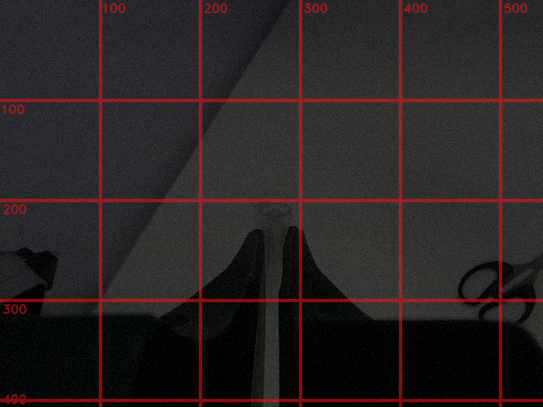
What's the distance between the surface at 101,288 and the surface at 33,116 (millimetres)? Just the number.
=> 289
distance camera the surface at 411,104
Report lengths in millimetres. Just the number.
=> 494
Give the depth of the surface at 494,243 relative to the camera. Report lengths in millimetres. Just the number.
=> 367
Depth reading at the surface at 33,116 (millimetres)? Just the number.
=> 571
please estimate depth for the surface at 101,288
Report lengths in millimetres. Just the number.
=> 701
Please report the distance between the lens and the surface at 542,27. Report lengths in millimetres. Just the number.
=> 437
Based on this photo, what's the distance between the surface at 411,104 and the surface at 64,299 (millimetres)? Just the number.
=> 582
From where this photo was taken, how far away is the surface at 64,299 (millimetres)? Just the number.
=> 666
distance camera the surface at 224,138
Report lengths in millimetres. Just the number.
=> 685
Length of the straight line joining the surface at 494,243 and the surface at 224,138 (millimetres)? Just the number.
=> 444
